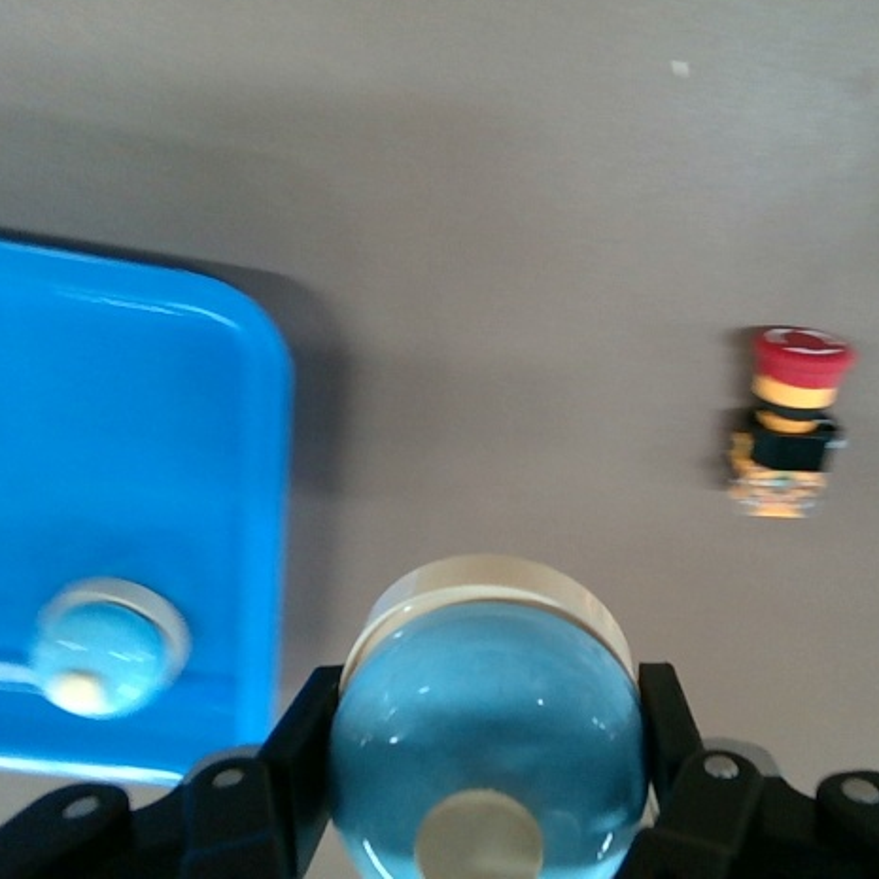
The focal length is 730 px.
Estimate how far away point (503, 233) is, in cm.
29.4
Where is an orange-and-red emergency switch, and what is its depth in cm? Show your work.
Pixel: (783, 439)
Endpoints: (768, 515), (814, 329)
Apparent span = sqrt((814 - 768)^2 + (515 - 329)^2) = 192 px
True span: about 8.1 cm
Depth = focal length * true span / apparent span = 730 * 8.1 / 192 = 30.8 cm
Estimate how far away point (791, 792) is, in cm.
11.3
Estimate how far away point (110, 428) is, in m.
0.320
